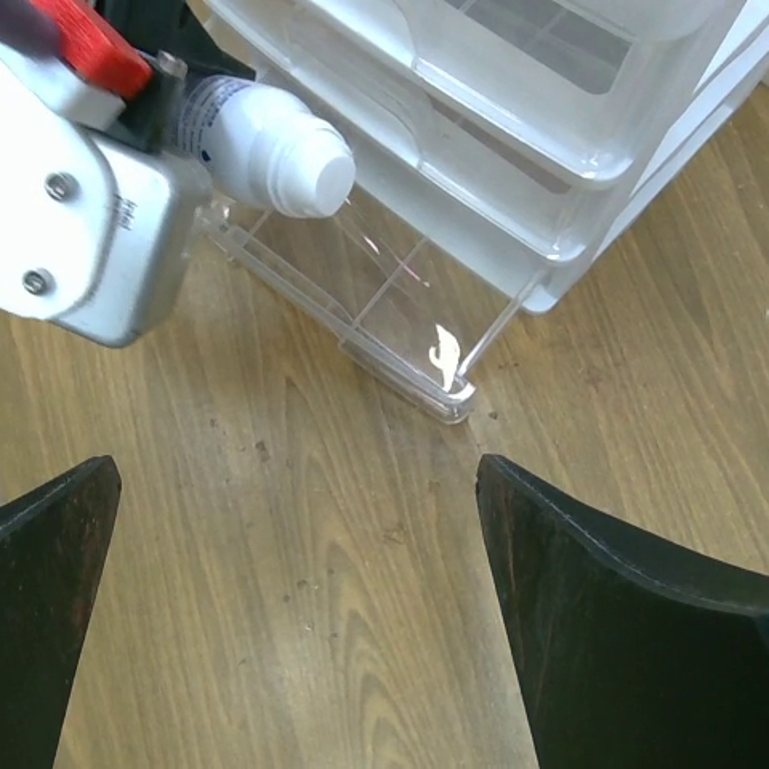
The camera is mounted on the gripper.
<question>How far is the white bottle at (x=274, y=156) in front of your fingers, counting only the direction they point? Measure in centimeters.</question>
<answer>10.8</answer>
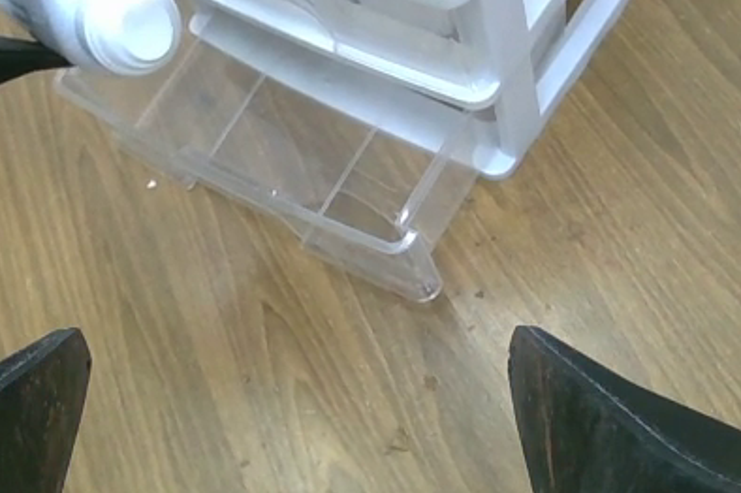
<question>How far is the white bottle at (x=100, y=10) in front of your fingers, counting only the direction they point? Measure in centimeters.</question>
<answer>13.5</answer>
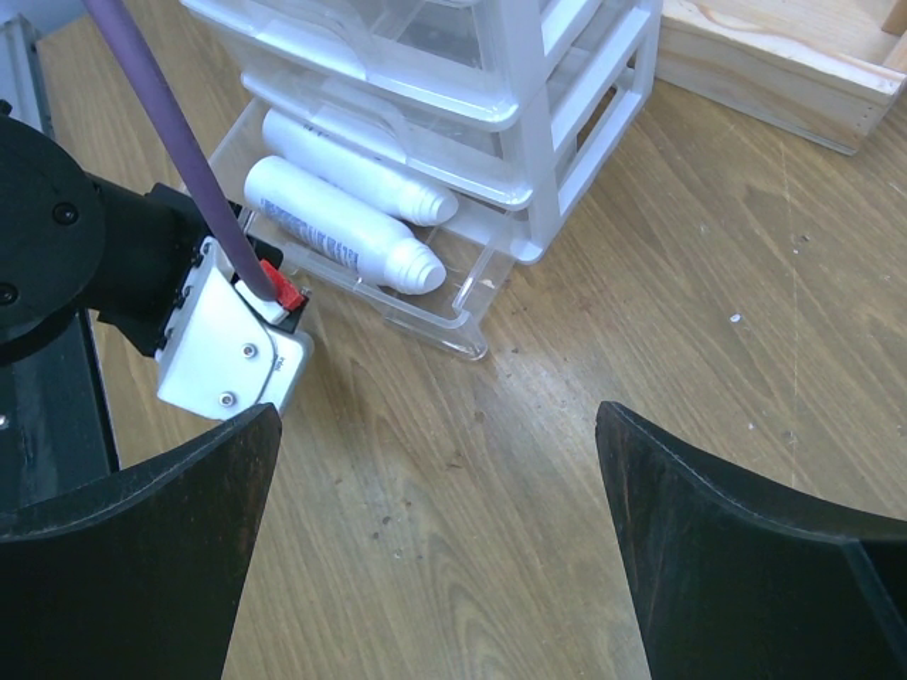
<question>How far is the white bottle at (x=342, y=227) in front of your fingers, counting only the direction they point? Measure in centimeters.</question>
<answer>20.4</answer>
